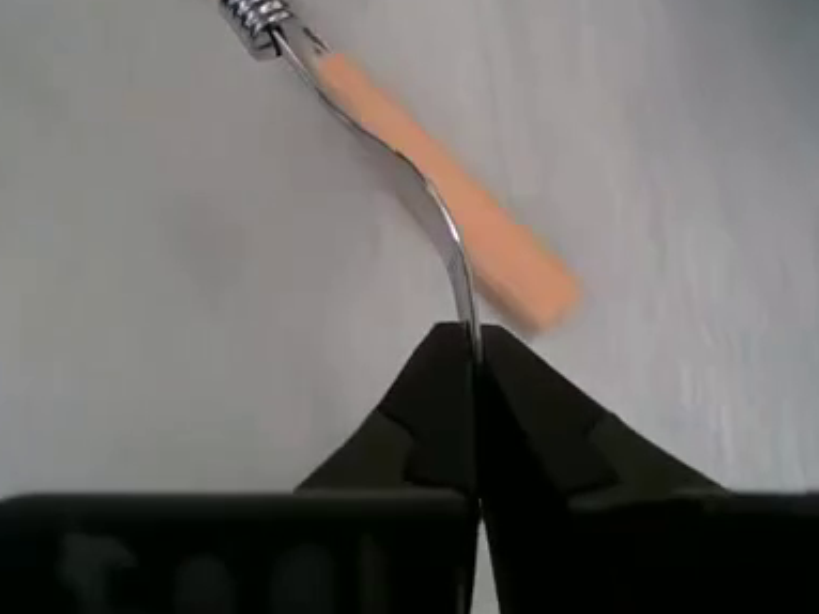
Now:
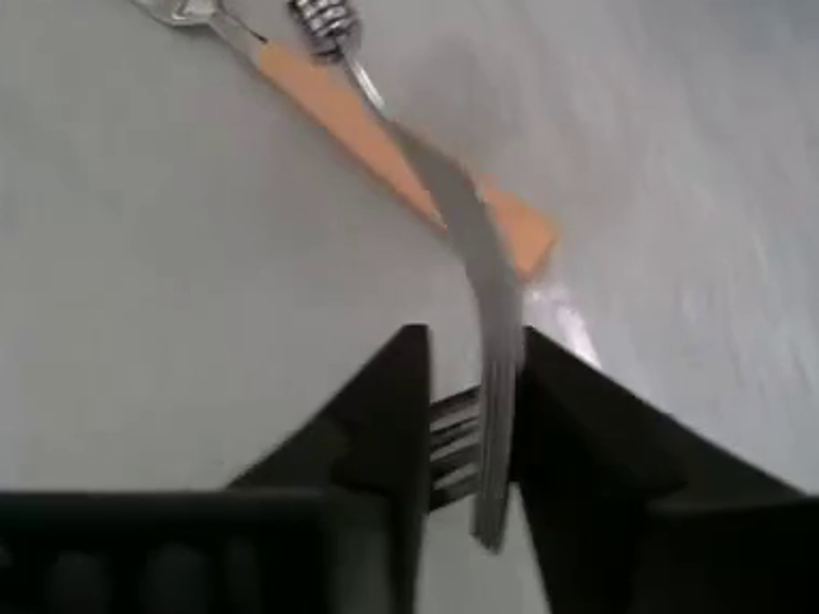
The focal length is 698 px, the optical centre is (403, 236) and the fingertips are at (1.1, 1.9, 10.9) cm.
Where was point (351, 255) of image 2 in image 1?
[373, 274]
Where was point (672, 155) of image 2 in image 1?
[690, 241]
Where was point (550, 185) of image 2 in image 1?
[578, 242]
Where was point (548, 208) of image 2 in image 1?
[573, 264]
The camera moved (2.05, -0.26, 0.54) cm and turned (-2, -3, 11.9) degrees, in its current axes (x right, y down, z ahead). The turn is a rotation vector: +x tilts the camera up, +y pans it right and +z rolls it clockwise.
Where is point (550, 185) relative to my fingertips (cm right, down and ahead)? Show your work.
Match in image 1: (578, 242)
Lens distortion: small
Corrected for the turn = (578, 242) rotated by (2, 3, -11.9) degrees = (612, 177)
Shift in x = 612 - 550 = 62 px
Pixels from centre = 612 - 403 = 209 px
Depth = (focal length · move right - pixels from centre · move ahead) / shift = (698 · 2.05 - 209 · 0.54) / 62 = (1430.9 - 112.86) / 62 = 1318.04 / 62 = 21.3 cm
Right of the camera = (x - centre x) · depth / focal length = (550 - 403) · 21.3 / 698 = 4.5 cm
Down from the camera = (y - centre y) · depth / focal length = (185 - 236) · 21.3 / 698 = -1.6 cm
From the fingertips = (right, down, depth) - fingertips = (4.5, -1.6, 21.3) - (1.1, 1.9, 10.9) = (3.4, -3.5, 10.4) cm
Between the fingers? no
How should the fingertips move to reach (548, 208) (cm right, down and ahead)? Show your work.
Match in image 1: (573, 264)
Lens distortion: small
Corrected for the turn = (573, 264) rotated by (2, 3, -11.9) degrees = (612, 200)
Shift in x = 612 - 548 = 64 px
Pixels from centre = 612 - 403 = 209 px
Depth = (focal length · move right - pixels from centre · move ahead) / shift = (698 · 2.05 - 209 · 0.54) / 64 = (1430.9 - 112.86) / 64 = 1318.04 / 64 = 20.6 cm
Right of the camera = (x - centre x) · depth / focal length = (548 - 403) · 20.6 / 698 = 4.3 cm
Down from the camera = (y - centre y) · depth / focal length = (208 - 236) · 20.6 / 698 = -0.8 cm
From the fingertips = (right, down, depth) - fingertips = (4.3, -0.8, 20.6) - (1.1, 1.9, 10.9) = (3.2, -2.7, 9.7) cm
Between the fingers? no
